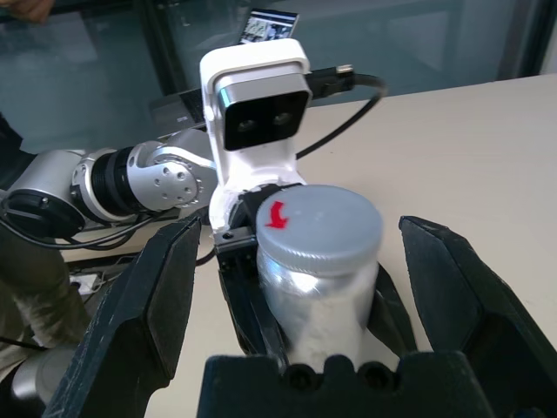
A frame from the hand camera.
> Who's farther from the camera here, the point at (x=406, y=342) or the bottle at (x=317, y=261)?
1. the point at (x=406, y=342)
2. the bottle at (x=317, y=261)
1
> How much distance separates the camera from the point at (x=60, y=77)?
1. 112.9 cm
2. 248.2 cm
1
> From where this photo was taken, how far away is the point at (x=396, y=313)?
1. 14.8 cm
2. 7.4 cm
1
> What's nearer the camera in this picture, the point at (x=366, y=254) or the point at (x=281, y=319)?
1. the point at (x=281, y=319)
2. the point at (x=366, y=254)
2
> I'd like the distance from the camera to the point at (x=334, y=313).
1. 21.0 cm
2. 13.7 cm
2
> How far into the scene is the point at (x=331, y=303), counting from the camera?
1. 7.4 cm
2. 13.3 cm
2
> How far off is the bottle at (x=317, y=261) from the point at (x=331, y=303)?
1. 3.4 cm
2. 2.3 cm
2
